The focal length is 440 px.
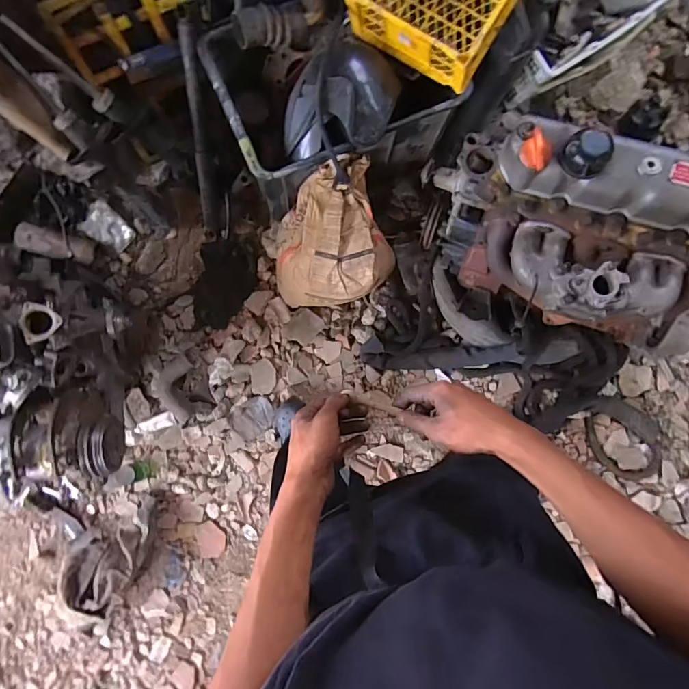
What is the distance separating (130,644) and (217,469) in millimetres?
601

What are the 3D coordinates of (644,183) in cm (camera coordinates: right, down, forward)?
(52.9, -28.3, 77.1)

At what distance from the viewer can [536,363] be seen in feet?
4.270

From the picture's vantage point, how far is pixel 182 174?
4.246 feet

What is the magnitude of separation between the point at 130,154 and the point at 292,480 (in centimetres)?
128.5

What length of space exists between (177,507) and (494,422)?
1.291 m

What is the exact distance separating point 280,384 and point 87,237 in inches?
30.26

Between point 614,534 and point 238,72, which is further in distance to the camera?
point 238,72

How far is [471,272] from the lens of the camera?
3.987 feet

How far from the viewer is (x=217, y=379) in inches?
56.01

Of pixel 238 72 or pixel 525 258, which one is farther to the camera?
pixel 238 72

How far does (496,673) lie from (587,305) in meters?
0.716

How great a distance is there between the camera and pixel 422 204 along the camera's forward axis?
1.420 metres

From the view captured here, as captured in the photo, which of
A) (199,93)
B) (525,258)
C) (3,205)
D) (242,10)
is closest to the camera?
(525,258)

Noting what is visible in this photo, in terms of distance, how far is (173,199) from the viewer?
4.457 feet

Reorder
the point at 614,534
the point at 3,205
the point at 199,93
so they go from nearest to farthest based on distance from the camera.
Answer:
the point at 614,534 → the point at 199,93 → the point at 3,205

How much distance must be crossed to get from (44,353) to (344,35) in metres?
1.031

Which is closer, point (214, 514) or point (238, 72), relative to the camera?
point (238, 72)

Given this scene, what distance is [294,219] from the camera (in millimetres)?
1205

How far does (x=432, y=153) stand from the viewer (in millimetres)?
1294

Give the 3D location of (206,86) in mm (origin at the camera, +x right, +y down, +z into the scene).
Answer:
(-351, -654, 1110)

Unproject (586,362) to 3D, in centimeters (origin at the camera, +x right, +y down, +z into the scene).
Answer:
(71.9, 5.4, 129.9)

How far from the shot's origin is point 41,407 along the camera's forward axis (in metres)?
0.936
